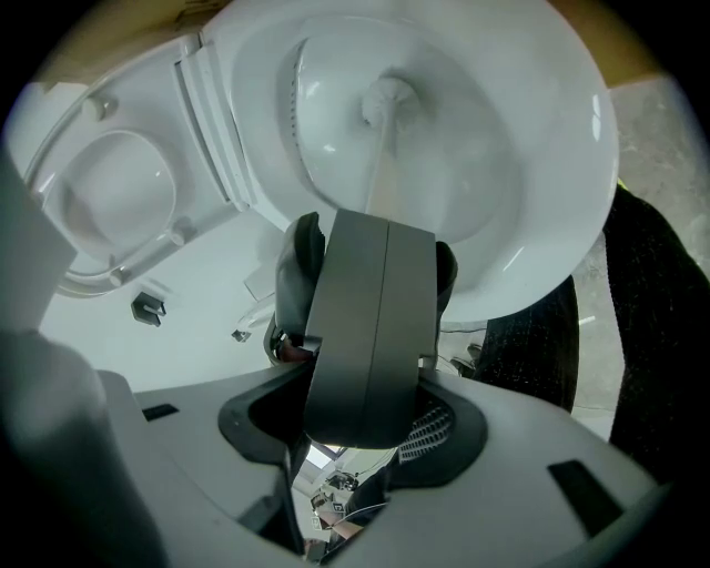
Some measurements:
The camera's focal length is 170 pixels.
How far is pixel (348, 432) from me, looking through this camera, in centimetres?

6.8 cm

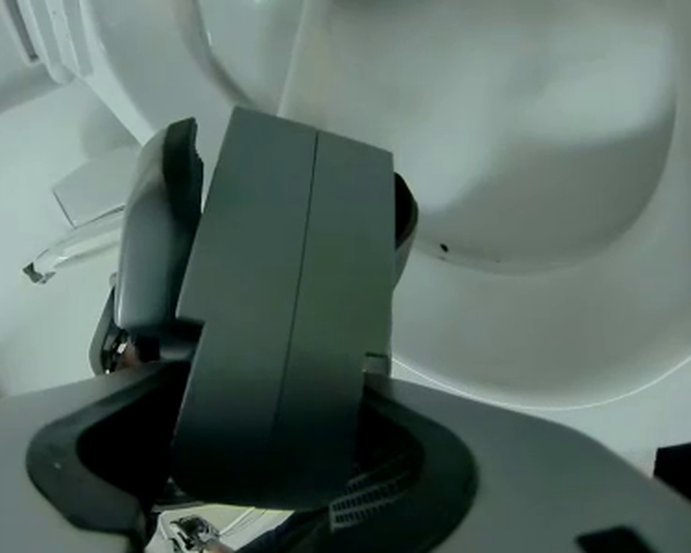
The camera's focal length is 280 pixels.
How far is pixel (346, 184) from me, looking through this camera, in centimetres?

10.3 cm

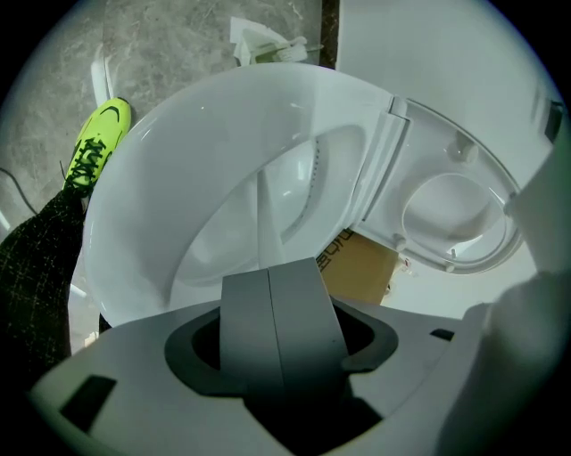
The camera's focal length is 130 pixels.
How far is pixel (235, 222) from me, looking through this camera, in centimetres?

34.0 cm

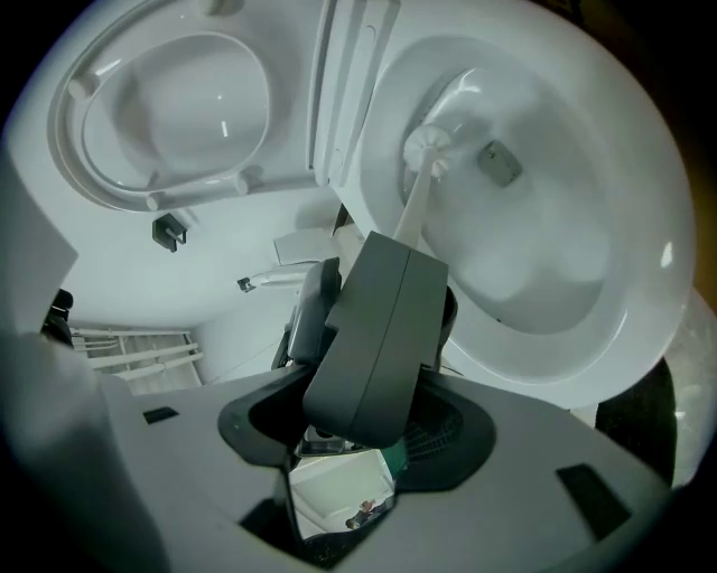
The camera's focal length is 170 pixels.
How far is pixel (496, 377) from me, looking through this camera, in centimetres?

16.0 cm

